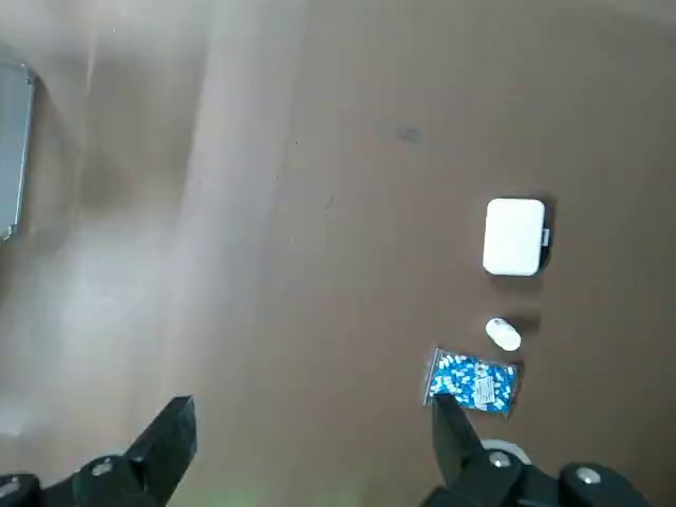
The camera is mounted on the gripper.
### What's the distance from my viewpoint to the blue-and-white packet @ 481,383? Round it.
63 cm

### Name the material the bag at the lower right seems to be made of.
Clear plastic

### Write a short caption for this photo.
Small items beside black robot grippers

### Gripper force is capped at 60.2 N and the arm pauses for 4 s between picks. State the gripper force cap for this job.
The gripper force is capped at 60.2 N.

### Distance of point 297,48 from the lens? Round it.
57 cm

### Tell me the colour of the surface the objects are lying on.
The surface is brown.

